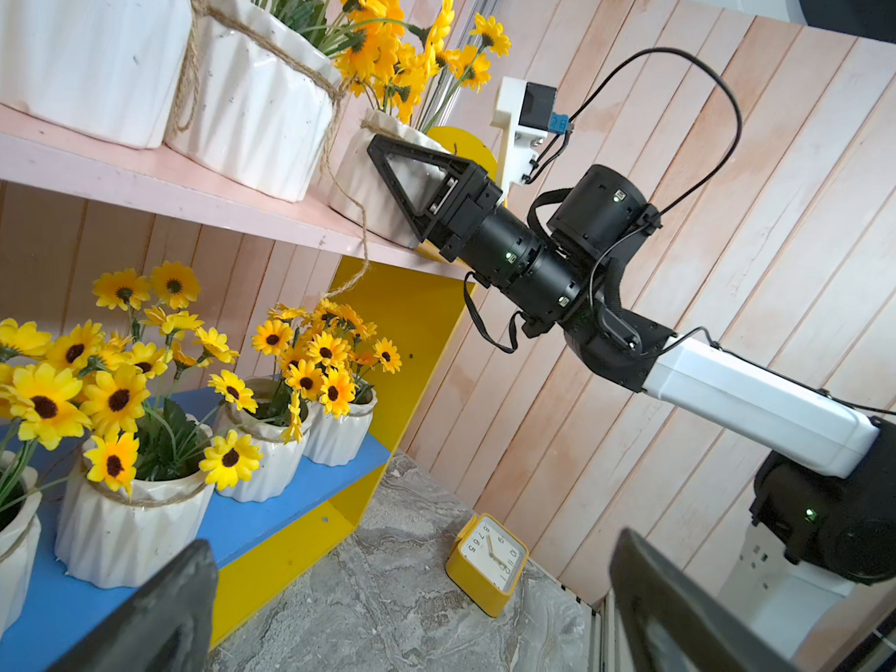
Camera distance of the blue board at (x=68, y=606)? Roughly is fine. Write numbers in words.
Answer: ten inches
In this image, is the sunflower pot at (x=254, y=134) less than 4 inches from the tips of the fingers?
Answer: nope
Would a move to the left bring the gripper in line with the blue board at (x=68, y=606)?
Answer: yep
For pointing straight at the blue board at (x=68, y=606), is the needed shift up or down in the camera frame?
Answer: down
